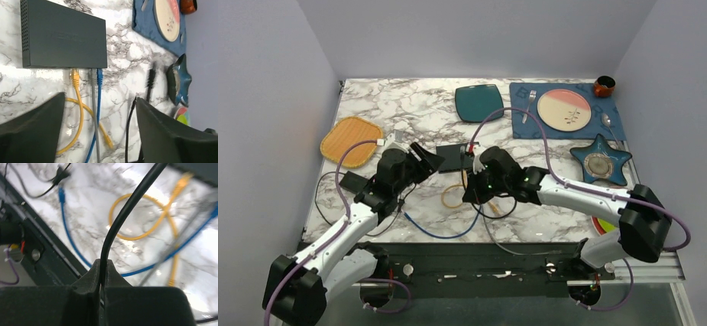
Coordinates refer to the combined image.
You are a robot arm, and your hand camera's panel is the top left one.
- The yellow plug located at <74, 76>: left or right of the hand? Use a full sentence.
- Compared with the jaws, the yellow plug located at <74, 76> is off to the left.
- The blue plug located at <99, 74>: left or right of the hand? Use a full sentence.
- Compared with the jaws, the blue plug located at <99, 74> is off to the left.
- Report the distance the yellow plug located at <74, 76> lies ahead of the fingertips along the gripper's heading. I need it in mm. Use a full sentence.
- The gripper's remaining advance to be level with the yellow plug located at <74, 76> is 114 mm.
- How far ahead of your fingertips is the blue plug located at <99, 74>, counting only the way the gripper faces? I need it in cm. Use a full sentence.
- Projected onto the approach axis, the distance from the fingertips to the blue plug located at <99, 74> comes to 14.7 cm.
